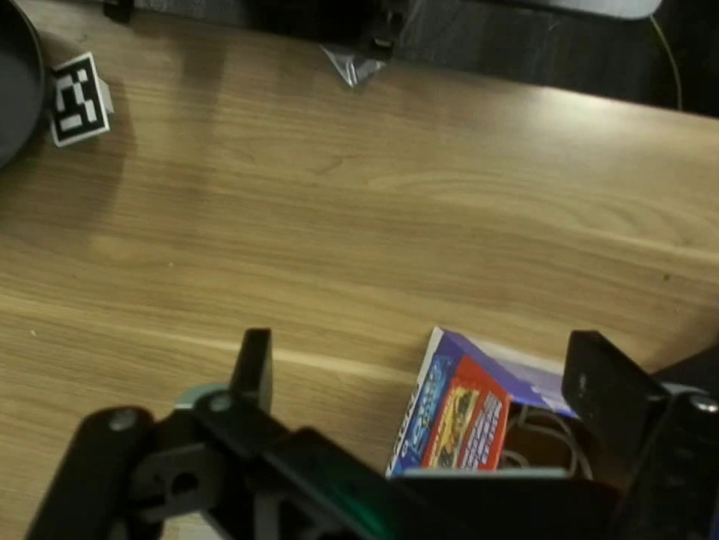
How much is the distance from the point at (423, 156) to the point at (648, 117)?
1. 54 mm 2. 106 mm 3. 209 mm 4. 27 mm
3.
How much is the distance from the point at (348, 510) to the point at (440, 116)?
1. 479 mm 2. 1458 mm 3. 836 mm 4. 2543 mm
1.
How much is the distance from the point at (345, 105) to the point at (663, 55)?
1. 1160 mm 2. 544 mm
1.
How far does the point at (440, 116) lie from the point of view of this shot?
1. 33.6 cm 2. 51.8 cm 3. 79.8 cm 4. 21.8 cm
2.
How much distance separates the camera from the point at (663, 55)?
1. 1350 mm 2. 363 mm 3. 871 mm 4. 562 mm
1.
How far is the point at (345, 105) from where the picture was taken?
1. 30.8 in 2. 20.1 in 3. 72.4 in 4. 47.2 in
2.
